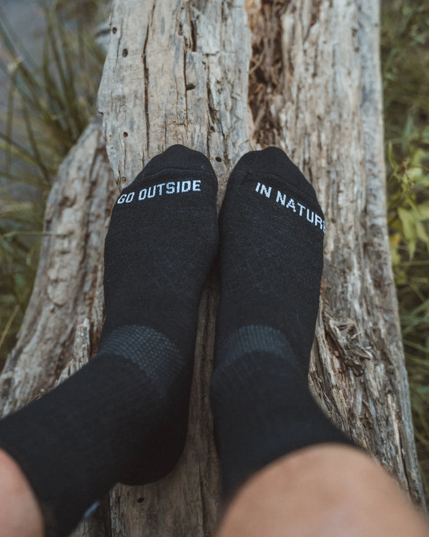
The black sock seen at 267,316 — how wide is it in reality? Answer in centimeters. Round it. 8 centimetres, roughly.
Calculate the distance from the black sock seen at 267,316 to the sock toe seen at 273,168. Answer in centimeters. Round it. Around 17 centimetres.
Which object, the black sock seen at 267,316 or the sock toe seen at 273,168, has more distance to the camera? That's the sock toe.
